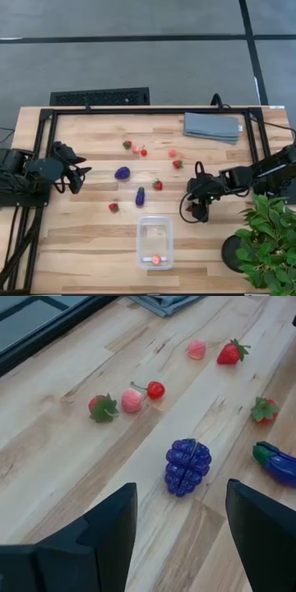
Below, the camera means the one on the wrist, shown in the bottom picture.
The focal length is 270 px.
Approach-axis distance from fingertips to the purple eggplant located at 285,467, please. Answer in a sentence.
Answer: The approach depth from the fingertips to the purple eggplant located at 285,467 is about 18.1 cm.
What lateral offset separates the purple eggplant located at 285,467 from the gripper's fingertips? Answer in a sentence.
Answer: The left-right offset of the purple eggplant located at 285,467 with respect to the end effector is 13.8 cm right.
